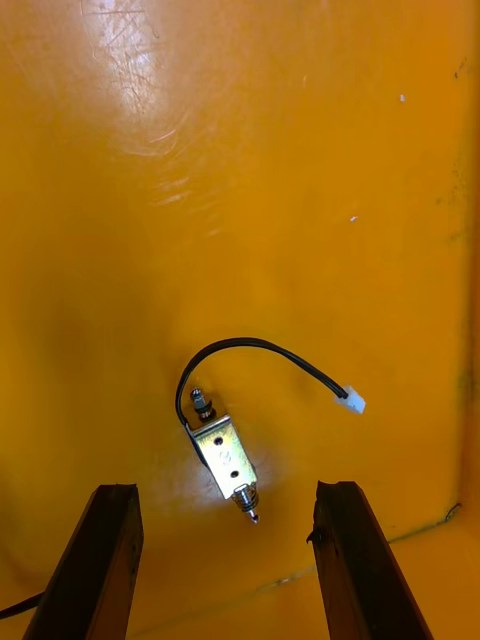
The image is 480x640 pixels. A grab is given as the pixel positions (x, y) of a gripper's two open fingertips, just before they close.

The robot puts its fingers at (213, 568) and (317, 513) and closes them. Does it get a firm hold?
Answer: No

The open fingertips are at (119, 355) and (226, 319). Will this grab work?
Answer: No

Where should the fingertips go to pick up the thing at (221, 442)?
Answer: [[176, 477], [270, 432]]

